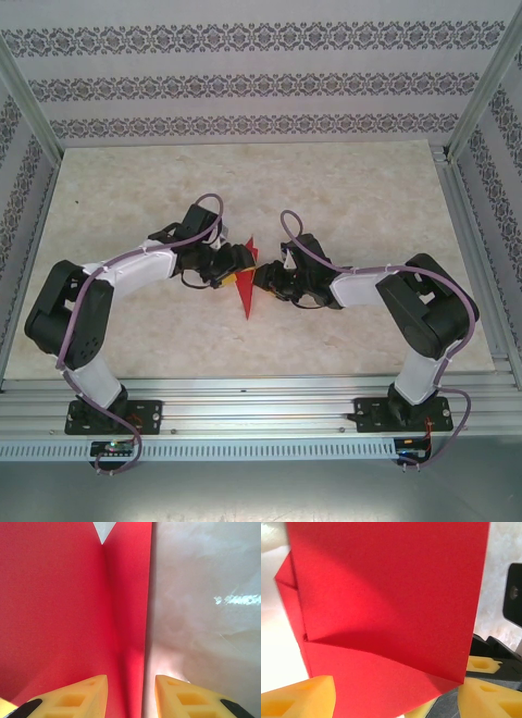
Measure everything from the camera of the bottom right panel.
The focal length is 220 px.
Forward gap along the gripper's pointing direction between gripper tips and the paper seen at 387,582? Reply in plain English. 2.4 centimeters in the pointing direction.
In the wrist-mounted camera's picture, how far above or below the tool's aim does the paper seen at 387,582 appear? Reply in plain English. Looks like 3.8 centimeters up.
how far left-right is the paper seen at 387,582 relative to the hand
Reply in plain English. For the paper seen at 387,582: 0.4 centimeters to the left.
